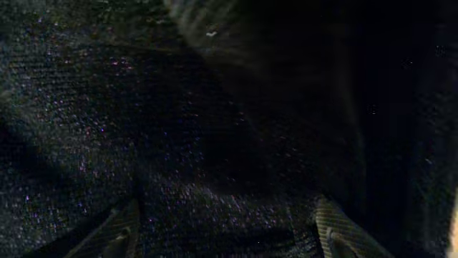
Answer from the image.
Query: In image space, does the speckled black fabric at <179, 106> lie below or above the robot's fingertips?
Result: The speckled black fabric at <179, 106> appears above the robot's fingertips in the picture.
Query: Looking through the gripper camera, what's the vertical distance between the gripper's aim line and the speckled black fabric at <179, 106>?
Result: Should be 1.6 inches up.
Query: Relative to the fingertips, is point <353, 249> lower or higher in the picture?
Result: Point <353, 249> is lower in the picture.
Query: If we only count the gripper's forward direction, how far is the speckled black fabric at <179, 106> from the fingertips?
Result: Estimated 0.7 inches.
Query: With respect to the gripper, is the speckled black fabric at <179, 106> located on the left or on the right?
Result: For the speckled black fabric at <179, 106>, it's left.
